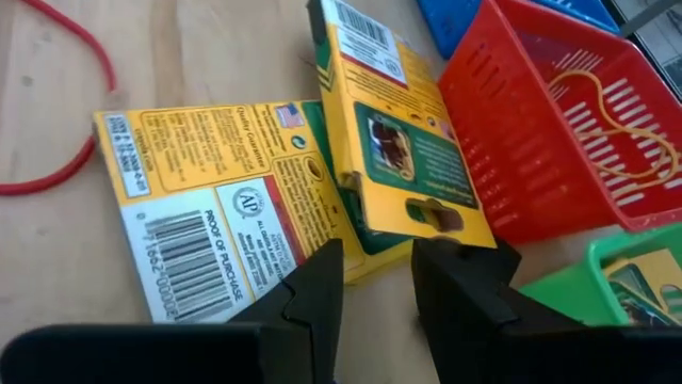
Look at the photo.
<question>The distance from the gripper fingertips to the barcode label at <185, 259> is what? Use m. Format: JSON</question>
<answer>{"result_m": 0.055}</answer>
